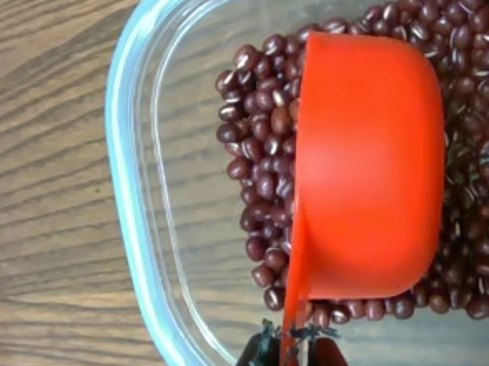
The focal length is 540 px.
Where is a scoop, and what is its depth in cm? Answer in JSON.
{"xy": [371, 112], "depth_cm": 10.4}
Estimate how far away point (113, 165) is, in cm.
13.7
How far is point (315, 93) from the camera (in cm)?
10.5
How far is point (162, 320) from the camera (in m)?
0.14
